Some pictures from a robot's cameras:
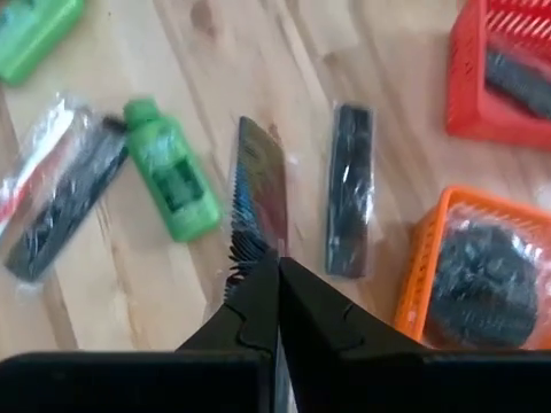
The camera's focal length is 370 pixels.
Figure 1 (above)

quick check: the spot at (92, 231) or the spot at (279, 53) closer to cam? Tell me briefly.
The spot at (92, 231) is closer to the camera.

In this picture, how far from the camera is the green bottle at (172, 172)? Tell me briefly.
The camera is 0.233 metres from the green bottle at (172, 172).

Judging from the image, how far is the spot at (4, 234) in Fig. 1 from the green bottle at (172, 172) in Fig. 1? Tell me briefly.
0.121 metres or so.

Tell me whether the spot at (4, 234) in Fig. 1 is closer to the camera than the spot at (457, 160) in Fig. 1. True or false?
true

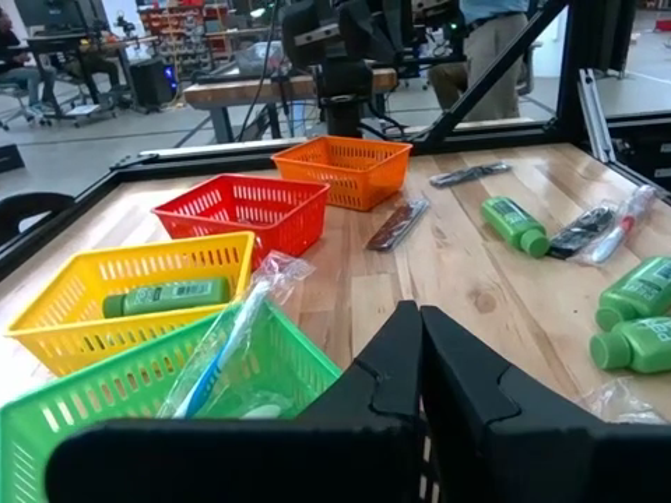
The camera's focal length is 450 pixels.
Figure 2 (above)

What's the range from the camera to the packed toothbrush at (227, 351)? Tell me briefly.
Roughly 0.320 metres from the viewpoint.

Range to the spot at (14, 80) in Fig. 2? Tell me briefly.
Approximately 4.257 metres.

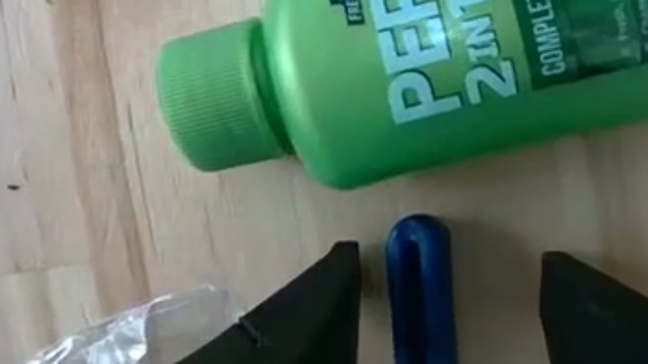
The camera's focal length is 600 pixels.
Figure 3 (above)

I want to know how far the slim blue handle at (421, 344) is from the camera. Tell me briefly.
About 0.101 metres from the camera.

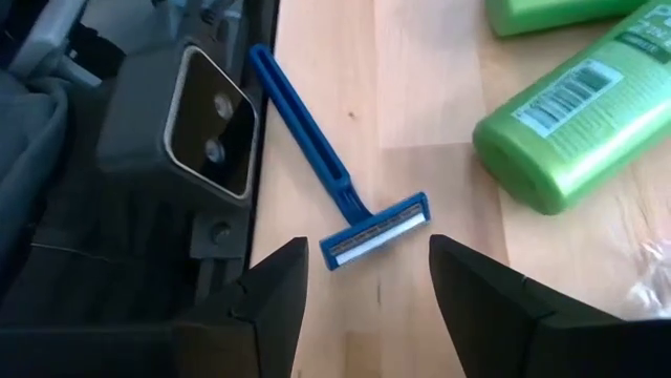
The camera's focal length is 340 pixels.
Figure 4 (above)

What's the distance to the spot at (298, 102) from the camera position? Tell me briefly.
Estimated at 0.150 metres.

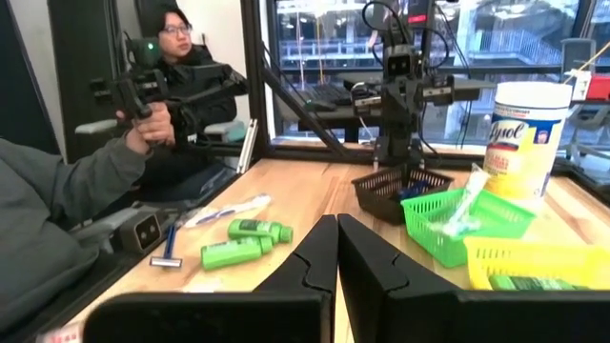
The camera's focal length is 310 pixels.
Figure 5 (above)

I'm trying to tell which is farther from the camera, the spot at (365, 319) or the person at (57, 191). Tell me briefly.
The person at (57, 191), by depth.

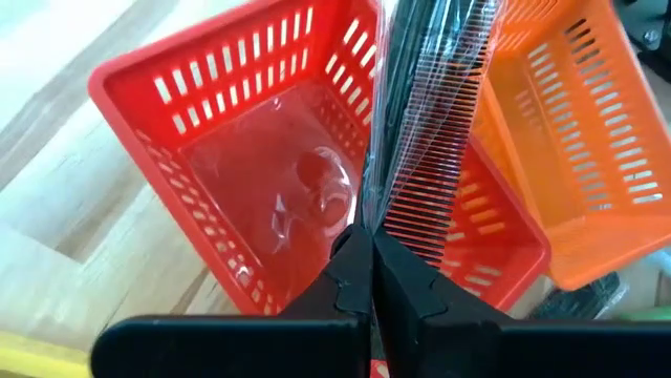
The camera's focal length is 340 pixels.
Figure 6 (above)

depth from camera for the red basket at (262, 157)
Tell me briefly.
It's 0.171 metres away.

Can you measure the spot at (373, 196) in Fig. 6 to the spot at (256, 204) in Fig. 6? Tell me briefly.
Estimated: 0.080 metres.

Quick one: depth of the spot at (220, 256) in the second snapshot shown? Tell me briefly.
Roughly 0.480 metres from the viewpoint.

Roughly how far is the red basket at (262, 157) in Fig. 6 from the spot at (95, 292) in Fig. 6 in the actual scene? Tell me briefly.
Close to 0.093 metres.

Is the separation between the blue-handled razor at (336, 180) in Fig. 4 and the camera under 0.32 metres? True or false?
true

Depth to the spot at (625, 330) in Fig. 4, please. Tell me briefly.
Depth: 0.042 metres.

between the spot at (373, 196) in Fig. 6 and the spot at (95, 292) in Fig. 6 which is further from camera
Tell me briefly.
I'd go with the spot at (95, 292) in Fig. 6.

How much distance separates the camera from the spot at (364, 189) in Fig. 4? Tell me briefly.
Looks like 0.138 metres.

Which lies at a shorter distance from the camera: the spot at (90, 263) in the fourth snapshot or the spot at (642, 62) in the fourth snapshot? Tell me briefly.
The spot at (642, 62) in the fourth snapshot is closer.

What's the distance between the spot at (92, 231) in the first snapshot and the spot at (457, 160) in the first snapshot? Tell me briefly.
I get 0.273 metres.

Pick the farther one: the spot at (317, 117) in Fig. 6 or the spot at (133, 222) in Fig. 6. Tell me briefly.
The spot at (317, 117) in Fig. 6 is further.

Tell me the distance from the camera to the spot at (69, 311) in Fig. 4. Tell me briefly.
Roughly 0.143 metres from the viewpoint.

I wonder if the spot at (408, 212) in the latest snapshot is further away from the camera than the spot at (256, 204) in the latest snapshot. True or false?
false

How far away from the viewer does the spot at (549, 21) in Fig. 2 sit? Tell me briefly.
Approximately 0.750 metres.

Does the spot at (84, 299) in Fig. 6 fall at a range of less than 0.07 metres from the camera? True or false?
false

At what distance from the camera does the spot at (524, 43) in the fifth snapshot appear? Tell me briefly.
Maybe 3.074 metres.

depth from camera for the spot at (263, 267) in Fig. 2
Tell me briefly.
0.356 metres.

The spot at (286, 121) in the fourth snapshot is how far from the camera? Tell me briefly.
It's 0.151 metres away.

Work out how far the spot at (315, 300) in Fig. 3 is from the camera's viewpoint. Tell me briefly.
Around 0.083 metres.

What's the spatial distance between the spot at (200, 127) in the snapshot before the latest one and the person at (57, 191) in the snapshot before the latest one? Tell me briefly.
It's about 0.408 metres.

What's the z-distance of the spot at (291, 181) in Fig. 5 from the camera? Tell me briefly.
0.716 metres, roughly.

